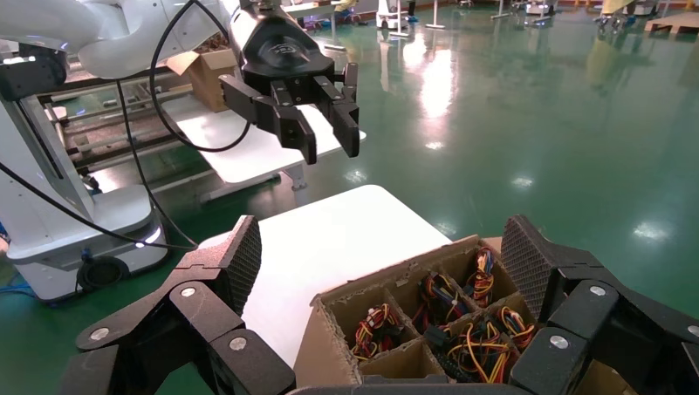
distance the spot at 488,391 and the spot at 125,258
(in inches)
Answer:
78.7 in
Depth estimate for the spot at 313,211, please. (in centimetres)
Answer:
109.0 cm
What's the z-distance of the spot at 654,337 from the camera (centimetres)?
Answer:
8.7 cm
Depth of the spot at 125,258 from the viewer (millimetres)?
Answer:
1745 mm
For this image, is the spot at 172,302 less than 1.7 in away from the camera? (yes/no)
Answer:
no
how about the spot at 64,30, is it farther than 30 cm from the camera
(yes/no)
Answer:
yes
